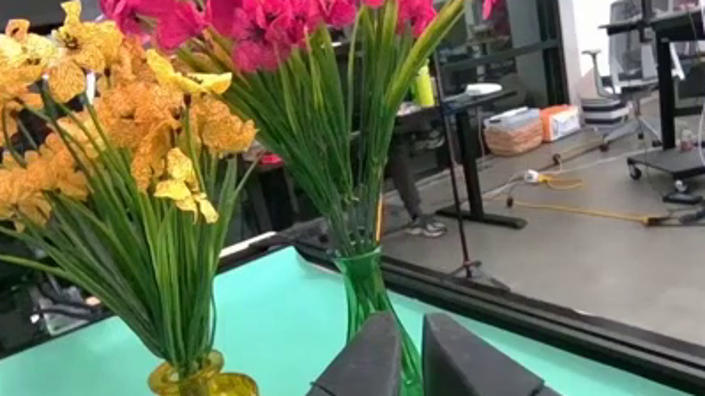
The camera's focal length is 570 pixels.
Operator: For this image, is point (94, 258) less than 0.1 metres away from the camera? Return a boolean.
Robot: false
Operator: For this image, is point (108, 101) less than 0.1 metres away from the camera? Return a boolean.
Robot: false
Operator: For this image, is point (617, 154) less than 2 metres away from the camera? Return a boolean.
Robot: false
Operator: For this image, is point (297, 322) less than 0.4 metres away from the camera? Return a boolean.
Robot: false
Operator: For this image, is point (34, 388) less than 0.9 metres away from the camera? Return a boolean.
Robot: true
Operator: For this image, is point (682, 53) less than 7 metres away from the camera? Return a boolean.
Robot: true
